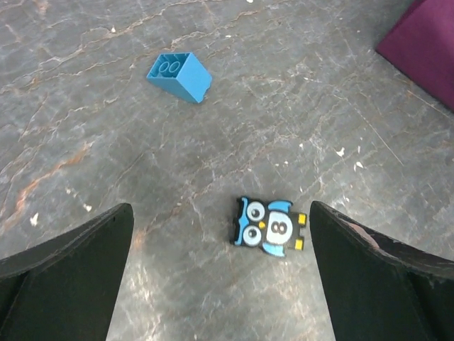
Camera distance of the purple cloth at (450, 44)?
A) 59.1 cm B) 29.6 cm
B)
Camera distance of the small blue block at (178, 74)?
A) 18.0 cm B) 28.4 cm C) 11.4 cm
B)
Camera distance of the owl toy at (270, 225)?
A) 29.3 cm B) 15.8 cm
A)
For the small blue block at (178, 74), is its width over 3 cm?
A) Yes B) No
A)
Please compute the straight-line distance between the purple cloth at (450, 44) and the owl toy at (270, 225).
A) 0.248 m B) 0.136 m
A)
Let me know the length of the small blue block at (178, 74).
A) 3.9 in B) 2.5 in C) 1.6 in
B)
